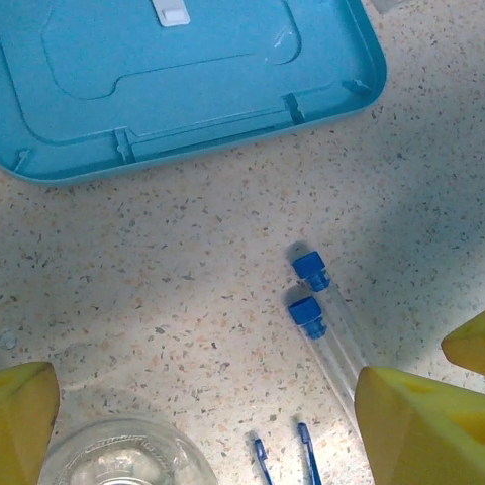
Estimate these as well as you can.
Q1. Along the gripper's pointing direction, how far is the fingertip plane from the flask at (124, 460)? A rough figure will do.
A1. 2in

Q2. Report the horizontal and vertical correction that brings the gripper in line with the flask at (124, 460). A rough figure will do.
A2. Left 1in, then down 4in

